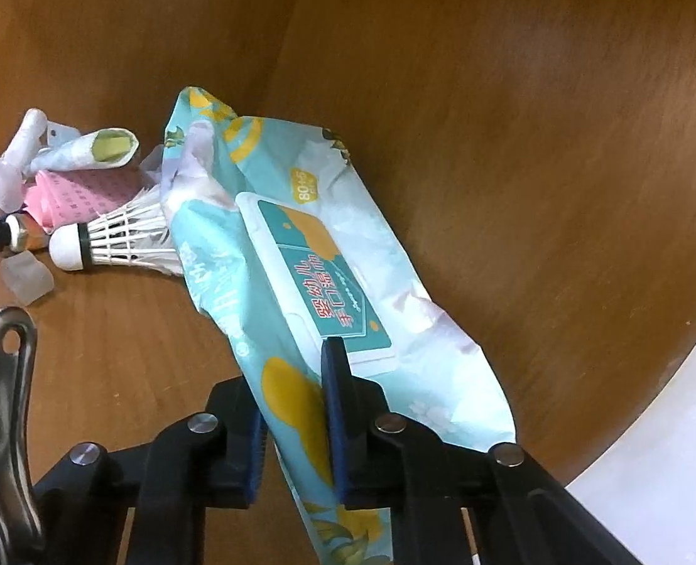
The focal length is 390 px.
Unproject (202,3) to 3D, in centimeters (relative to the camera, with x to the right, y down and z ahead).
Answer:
(-11.5, -23.1, 24.3)

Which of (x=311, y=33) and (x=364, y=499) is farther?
(x=311, y=33)

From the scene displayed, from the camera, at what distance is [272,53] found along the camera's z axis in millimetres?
307

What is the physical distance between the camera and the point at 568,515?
5.6cm

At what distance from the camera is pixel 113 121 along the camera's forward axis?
262 mm

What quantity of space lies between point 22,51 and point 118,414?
28.7 cm

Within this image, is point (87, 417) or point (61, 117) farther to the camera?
point (61, 117)

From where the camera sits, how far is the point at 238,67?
0.977 ft

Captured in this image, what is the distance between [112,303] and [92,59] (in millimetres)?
214

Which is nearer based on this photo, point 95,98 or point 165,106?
point 95,98

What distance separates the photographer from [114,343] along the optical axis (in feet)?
0.482

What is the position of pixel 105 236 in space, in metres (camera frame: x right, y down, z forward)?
(-0.128, -0.022, 0.175)

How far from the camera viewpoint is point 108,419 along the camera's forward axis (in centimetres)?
11.5

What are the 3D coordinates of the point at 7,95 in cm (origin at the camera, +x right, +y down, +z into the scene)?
(-26.7, -14.5, 19.0)

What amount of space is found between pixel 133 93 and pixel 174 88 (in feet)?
0.120

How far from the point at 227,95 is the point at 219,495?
33.4cm

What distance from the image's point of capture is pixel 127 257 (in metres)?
0.182

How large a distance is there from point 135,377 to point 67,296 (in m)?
0.064

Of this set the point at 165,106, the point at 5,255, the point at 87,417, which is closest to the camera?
the point at 87,417

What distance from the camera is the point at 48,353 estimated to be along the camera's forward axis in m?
0.125

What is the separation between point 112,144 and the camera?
0.181 meters

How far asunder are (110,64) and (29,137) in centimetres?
10.1

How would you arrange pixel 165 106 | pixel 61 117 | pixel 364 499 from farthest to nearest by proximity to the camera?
pixel 165 106
pixel 61 117
pixel 364 499
